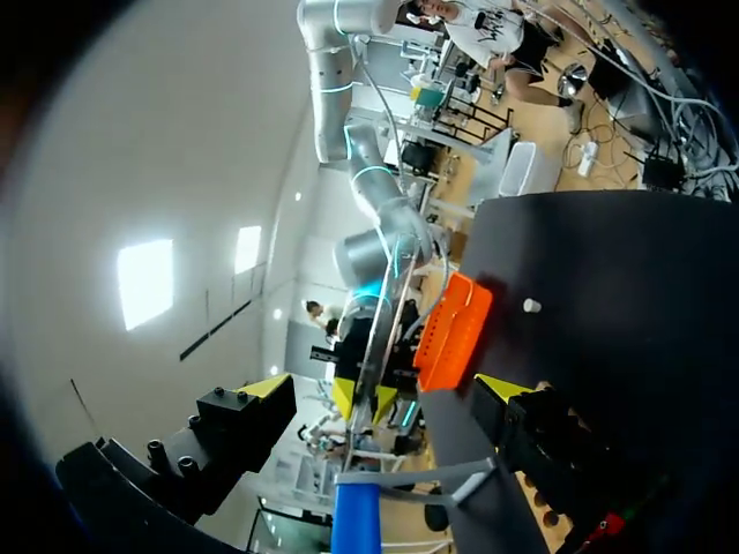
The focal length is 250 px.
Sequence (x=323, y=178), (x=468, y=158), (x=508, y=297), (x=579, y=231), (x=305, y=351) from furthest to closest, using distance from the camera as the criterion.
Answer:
1. (x=305, y=351)
2. (x=323, y=178)
3. (x=468, y=158)
4. (x=508, y=297)
5. (x=579, y=231)

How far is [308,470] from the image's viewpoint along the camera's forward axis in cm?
359.2

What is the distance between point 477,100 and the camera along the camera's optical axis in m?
2.730

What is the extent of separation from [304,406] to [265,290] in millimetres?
3121

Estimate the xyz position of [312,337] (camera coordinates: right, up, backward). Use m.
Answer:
(-1.675, -1.175, -5.690)

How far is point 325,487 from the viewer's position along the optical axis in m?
3.222

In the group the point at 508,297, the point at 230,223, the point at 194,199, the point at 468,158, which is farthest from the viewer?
the point at 468,158

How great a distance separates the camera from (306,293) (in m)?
5.487

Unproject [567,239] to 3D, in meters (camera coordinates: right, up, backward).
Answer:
(0.301, 0.081, -0.309)

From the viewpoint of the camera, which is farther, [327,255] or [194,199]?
[327,255]

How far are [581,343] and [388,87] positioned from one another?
6.176 metres

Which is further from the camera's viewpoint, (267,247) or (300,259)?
(300,259)

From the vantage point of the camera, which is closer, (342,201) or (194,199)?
(194,199)

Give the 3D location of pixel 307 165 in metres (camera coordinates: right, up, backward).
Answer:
(-1.423, 2.376, -4.143)

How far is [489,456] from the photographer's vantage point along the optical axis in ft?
1.147

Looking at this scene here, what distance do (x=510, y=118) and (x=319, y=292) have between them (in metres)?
4.952

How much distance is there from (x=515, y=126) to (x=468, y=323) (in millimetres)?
2347

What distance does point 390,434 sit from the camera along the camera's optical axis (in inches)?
139.96

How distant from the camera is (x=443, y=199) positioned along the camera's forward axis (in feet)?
12.487

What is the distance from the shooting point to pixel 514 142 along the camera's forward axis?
5.563 feet

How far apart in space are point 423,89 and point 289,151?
2.393 meters

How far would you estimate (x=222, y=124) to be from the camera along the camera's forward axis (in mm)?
1517

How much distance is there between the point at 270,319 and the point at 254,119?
3500 millimetres
